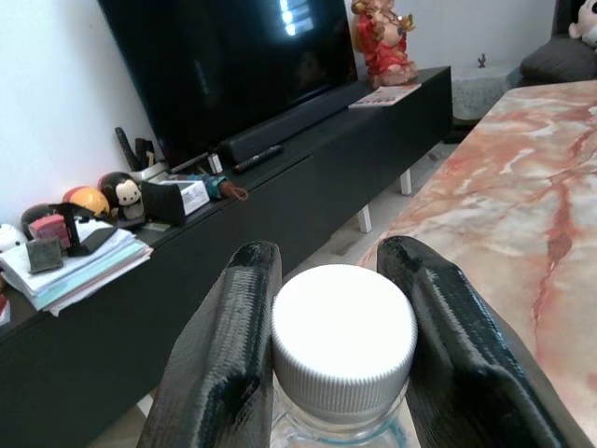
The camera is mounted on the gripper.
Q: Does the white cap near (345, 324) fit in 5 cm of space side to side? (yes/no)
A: Yes.
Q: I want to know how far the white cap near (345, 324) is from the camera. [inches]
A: ~2.8 in.
